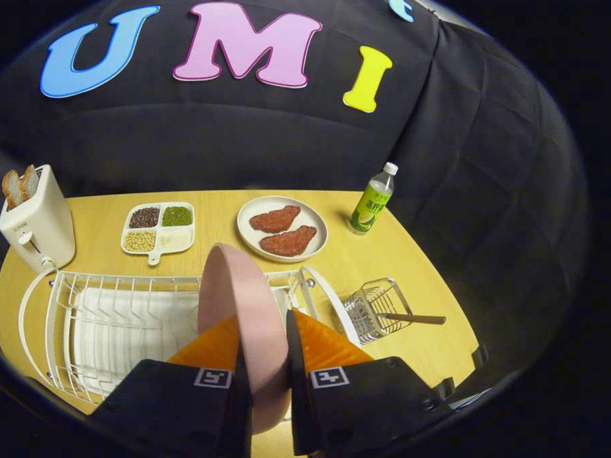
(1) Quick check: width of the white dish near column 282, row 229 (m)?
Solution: 0.201
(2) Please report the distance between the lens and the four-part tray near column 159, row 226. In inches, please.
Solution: 16.3
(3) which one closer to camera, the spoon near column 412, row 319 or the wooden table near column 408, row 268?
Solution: spoon
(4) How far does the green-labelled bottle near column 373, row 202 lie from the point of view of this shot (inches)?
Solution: 17.9
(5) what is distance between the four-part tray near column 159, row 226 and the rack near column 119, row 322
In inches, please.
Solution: 9.4
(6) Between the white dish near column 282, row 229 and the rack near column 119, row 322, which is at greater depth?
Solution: white dish
